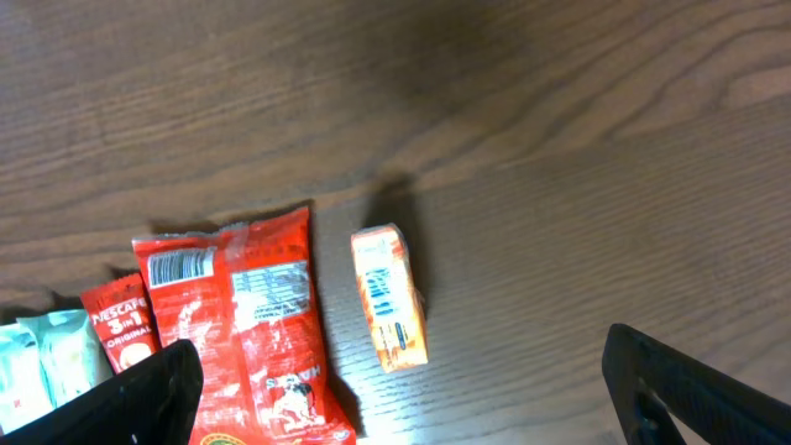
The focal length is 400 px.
If the orange box at (386, 286) were picked up and set down at the white barcode label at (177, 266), it would have traveled across the image to the left.
To bring the red pouch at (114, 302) to the horizontal middle of the image, push it to the right.
